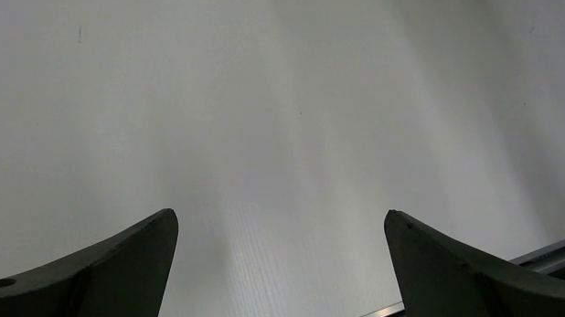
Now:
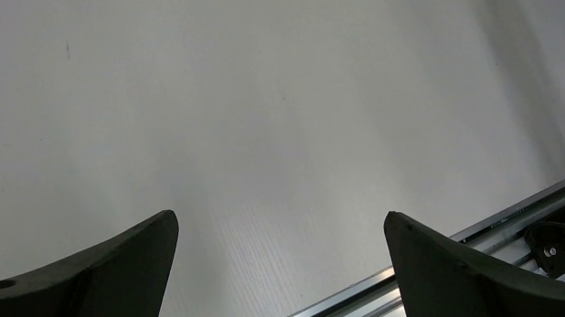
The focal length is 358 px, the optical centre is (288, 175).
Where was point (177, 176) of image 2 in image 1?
[178, 182]
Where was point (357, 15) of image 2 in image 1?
[387, 37]
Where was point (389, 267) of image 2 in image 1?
[389, 306]
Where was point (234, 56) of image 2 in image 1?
[255, 62]
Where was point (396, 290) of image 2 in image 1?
out of view
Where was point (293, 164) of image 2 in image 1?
[301, 184]
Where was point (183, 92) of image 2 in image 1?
[196, 93]
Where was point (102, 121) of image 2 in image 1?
[106, 113]
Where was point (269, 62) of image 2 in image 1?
[290, 73]
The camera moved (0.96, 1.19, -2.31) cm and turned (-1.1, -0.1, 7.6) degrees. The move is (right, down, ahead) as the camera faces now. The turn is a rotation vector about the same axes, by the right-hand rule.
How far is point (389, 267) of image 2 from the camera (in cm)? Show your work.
In image 1: (389, 306)
Lens distortion: small
With the camera's turn undone = (389, 306) rotated by (1.1, 0.1, -7.6) degrees = (405, 284)
Disparity in y = 284 − 267 = 17 px
Pixels from centre = 284 − 175 = 109 px
Depth = (focal length × move down − pixels from centre × move ahead) / disparity = (358 × 1.19 − 109 × (-2.31)) / 17 = (426.02 − (-251.79)) / 17 = 677.81 / 17 = 39.9 cm
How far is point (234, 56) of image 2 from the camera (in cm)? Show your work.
In image 1: (255, 62)
Lens distortion: small
With the camera's turn undone = (255, 62) rotated by (1.1, 0.1, -7.6) degrees = (240, 60)
Disparity in x = 240 − 234 = 6 px, too small to triangulate
Estimated depth ≈ 39.3 cm
